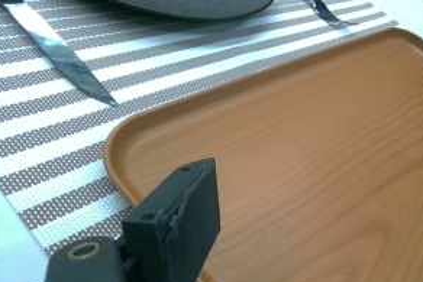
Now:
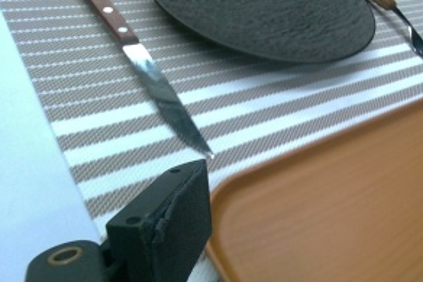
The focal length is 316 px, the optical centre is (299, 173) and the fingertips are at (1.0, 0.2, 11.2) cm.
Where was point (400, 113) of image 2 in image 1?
[302, 64]
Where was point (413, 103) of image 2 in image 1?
[313, 55]
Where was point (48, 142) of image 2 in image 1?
out of view
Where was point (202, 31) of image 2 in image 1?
out of view
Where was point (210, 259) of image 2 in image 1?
[119, 188]
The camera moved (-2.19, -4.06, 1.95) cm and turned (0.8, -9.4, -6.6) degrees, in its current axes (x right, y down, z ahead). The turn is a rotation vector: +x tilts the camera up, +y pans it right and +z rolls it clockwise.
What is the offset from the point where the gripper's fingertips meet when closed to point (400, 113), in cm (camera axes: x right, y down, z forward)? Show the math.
Same point in image 1: (302, 64)
Lens distortion: small
With the camera's turn undone = (302, 64) rotated by (-0.8, 9.4, 6.6) degrees = (367, 71)
Shift in y = 71 - 113 = -42 px
Pixels from centre = 71 - 173 = -102 px
Depth = (focal length × move down - pixels from centre × move ahead) / shift = (316 × (-4.06) - (-102) × 1.95) / (-42) = (-1282.96 - (-198.9)) / (-42) = -1084.06 / (-42) = 25.8 cm
Right of the camera = (x - centre x) × depth / focal length = (400 - 299) × 25.8 / 316 = 8.2 cm
Down from the camera = (y - centre y) × depth / focal length = (113 - 173) × 25.8 / 316 = -4.9 cm
Offset = (right, down, depth) - fingertips = (8.2, -4.9, 25.8) - (1.0, 0.2, 11.2) = (7.2, -5.1, 14.6) cm
Between the fingers? no
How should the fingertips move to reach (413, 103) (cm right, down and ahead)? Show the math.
Same point in image 1: (313, 55)
Lens distortion: small
With the camera's turn undone = (313, 55) rotated by (-0.8, 9.4, 6.6) degrees = (379, 63)
Shift in y = 63 - 103 = -40 px
Pixels from centre = 63 - 173 = -110 px
Depth = (focal length × move down - pixels from centre × move ahead) / shift = (316 × (-4.06) - (-110) × 1.95) / (-40) = (-1282.96 - (-214.5)) / (-40) = -1068.46 / (-40) = 26.7 cm
Right of the camera = (x - centre x) × depth / focal length = (413 - 299) × 26.7 / 316 = 9.6 cm
Down from the camera = (y - centre y) × depth / focal length = (103 - 173) × 26.7 / 316 = -5.9 cm
Offset = (right, down, depth) - fingertips = (9.6, -5.9, 26.7) - (1.0, 0.2, 11.2) = (8.6, -6.1, 15.5) cm
Between the fingers? no
